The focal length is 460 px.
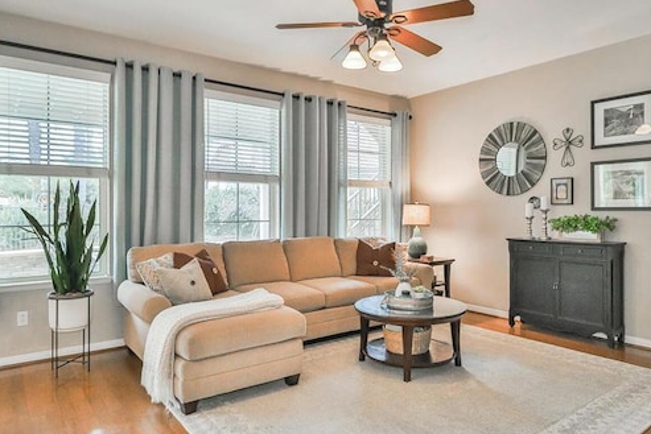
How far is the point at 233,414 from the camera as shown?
9.09 feet

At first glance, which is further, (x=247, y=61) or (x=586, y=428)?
(x=247, y=61)

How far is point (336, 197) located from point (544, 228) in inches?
93.4

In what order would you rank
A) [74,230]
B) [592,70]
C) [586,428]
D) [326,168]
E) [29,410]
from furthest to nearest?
[326,168]
[592,70]
[74,230]
[29,410]
[586,428]

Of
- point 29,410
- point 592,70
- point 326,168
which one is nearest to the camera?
point 29,410

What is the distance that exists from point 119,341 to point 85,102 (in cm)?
216

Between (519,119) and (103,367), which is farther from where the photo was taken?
(519,119)

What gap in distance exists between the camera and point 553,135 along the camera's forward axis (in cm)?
474

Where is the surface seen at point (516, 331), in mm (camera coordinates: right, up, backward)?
(1966, -1178, -4538)

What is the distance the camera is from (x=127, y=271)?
414cm

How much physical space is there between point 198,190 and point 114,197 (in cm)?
76

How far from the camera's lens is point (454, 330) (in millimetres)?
3498

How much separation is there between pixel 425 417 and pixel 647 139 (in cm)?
331

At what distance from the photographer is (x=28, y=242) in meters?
3.99

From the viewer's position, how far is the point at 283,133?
17.1ft

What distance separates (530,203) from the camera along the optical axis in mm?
4701

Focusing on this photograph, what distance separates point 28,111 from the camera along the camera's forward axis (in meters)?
3.93

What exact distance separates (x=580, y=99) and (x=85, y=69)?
15.4ft

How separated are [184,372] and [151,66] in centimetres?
290

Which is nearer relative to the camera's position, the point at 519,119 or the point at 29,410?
the point at 29,410

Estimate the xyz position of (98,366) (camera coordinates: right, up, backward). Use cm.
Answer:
(-183, -121, -379)

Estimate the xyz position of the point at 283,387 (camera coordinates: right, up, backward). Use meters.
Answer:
(-0.29, -1.18, -3.17)

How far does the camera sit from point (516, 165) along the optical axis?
16.7 feet
